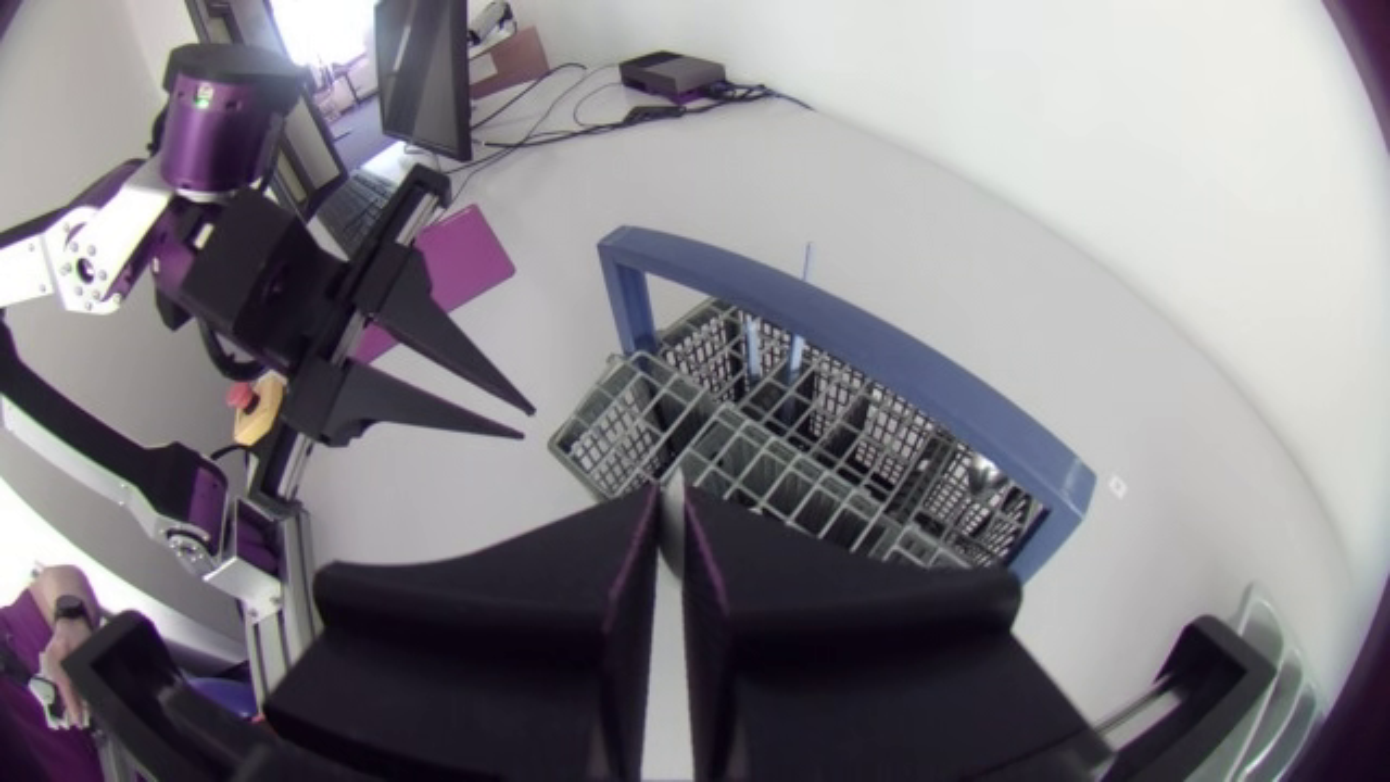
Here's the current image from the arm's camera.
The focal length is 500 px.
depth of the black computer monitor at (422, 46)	0.67 m.
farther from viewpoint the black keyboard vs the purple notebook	The black keyboard.
